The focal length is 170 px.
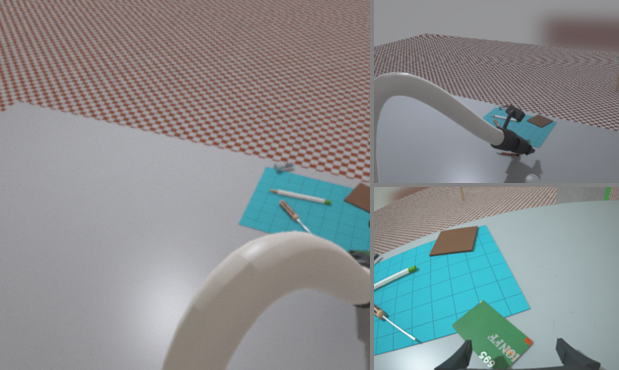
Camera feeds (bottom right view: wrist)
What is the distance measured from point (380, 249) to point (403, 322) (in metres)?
2.252

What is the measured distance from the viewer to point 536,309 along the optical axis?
0.203 m

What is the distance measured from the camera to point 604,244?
0.280m

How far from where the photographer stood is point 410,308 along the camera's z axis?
225 mm

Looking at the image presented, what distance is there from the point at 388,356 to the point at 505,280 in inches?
7.79

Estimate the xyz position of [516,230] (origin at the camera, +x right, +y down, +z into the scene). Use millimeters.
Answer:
(40, -99, 332)

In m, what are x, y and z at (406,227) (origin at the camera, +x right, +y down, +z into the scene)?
(-1.325, -0.763, 2.154)

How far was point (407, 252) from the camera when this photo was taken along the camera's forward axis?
1.079 feet

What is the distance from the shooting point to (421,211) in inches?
97.59

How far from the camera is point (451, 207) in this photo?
2357mm

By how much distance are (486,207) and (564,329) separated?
2.247 meters

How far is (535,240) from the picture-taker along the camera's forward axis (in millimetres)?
302

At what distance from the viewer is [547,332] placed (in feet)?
0.591

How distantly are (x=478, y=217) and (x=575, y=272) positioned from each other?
6.310ft

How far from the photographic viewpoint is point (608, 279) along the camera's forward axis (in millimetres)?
220

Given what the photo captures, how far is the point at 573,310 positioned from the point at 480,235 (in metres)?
0.226

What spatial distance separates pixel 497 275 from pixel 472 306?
0.061m

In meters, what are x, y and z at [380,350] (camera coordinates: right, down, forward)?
(-0.164, 0.097, 0.181)
